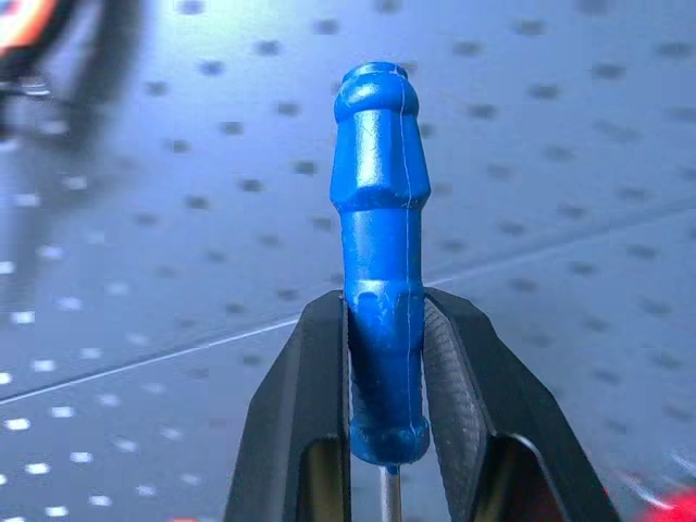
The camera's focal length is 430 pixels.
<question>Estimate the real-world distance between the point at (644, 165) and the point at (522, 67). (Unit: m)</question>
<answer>0.059 meters</answer>
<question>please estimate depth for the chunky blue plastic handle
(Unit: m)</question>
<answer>0.089 meters</answer>
